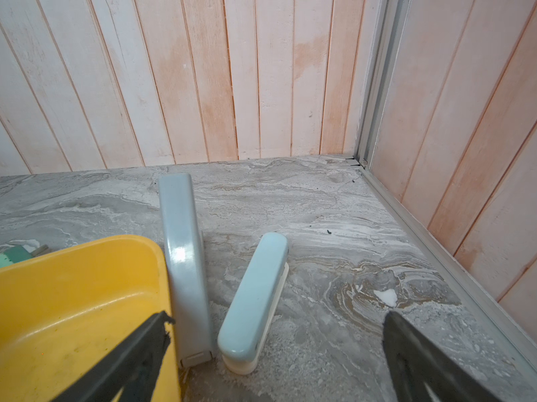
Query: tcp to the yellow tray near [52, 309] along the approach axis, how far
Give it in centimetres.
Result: 7.5cm.
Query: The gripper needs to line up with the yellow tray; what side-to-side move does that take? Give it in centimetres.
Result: 20.4cm left.
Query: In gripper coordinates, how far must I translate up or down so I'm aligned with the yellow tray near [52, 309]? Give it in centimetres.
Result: 8.5cm down.
